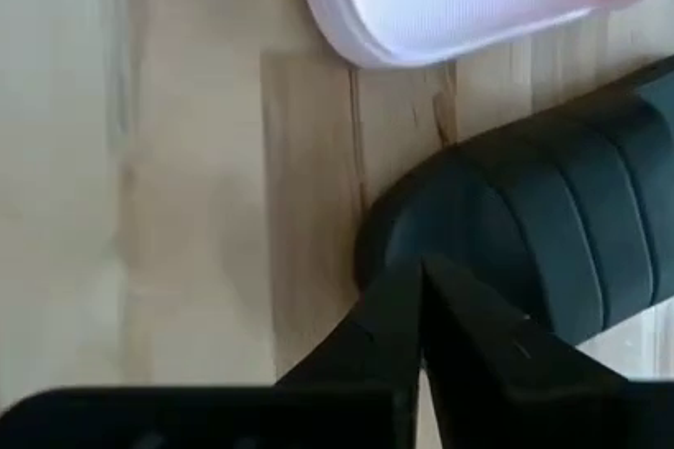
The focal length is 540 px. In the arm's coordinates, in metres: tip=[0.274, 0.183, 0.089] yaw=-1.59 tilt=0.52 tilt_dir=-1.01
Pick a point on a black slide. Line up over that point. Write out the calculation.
Black slide: at (556, 203)
Where the gripper would land: (284, 208)
Gap right in the image ≈ 0.091 m
Gap up in the image ≈ 0.003 m
Image right, in the arm's axes = (cos(yaw), sin(yaw)) = (cos(-1.59), sin(-1.59)) = (-0.019, -1.000)
Image up, in the arm's axes = (-sin(yaw), cos(yaw)) = (1.000, -0.019)
Move = gap right * image right + gap up * image up = 0.091 * (-0.019, -1.000) + 0.003 * (1.000, -0.019) = (0.001, -0.091) m
Target = tip + move = (0.274, 0.183) + (0.001, -0.091) = (0.275, 0.092) m
Length of the move = sqrt(0.001^2 + (-0.091)^2) = 0.091 m
Lined up already (within 0.02 m)? 0.091 >= 0.02, so no
